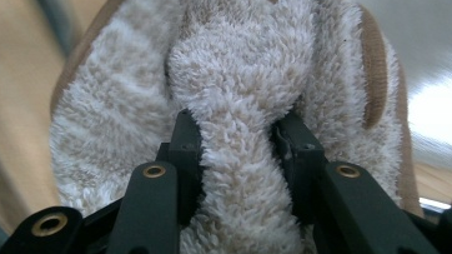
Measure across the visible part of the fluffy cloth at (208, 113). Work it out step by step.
True size ≈ 12.6 cm
Endpoints: (54, 113), (395, 113)
Size in pixels = 395 − 54 = 341 px
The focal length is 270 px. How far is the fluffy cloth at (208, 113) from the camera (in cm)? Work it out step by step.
Depth = focal length × true size ÷ size in pixels = 270 × 12.6 ÷ 341 = 10.0 cm
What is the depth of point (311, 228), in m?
0.075
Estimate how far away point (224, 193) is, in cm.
7.6
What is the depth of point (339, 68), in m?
0.097
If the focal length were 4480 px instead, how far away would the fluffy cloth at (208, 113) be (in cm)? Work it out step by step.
Depth = focal length × true size ÷ size in pixels = 4480 × 12.6 ÷ 341 = 165.5 cm
